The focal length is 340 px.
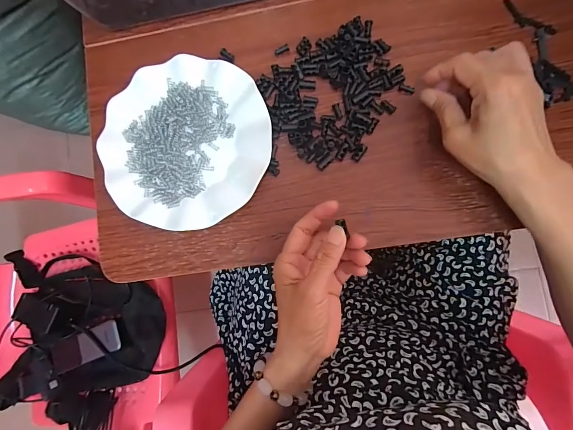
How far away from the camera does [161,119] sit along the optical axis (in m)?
0.371

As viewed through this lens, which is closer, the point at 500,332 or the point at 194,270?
the point at 194,270

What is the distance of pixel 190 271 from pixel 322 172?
0.180m

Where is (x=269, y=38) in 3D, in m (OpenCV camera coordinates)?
(-0.020, -0.204, 0.386)

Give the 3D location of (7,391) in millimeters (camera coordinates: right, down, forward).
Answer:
(-476, 301, 565)

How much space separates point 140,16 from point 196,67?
0.327ft

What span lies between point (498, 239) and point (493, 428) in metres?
0.271

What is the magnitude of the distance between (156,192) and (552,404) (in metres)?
0.501

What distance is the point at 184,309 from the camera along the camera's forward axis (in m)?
0.921

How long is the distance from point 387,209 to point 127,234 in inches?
11.47

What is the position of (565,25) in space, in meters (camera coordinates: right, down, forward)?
(0.286, -0.194, 0.348)

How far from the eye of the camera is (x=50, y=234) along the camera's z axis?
0.614 metres

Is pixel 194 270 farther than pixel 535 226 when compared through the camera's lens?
Yes

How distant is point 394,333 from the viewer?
42.4cm

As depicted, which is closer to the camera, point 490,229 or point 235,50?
point 490,229

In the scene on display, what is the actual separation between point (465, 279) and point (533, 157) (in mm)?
212

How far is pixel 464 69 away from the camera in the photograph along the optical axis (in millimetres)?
284

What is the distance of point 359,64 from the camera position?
0.365 metres

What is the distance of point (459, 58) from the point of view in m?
0.291

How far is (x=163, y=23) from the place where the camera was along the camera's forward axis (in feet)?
1.324

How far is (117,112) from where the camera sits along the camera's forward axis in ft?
1.217

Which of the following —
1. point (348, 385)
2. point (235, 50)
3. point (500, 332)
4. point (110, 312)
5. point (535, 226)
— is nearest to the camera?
point (535, 226)

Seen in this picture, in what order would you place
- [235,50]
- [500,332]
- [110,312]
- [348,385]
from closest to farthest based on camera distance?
[348,385] → [235,50] → [500,332] → [110,312]
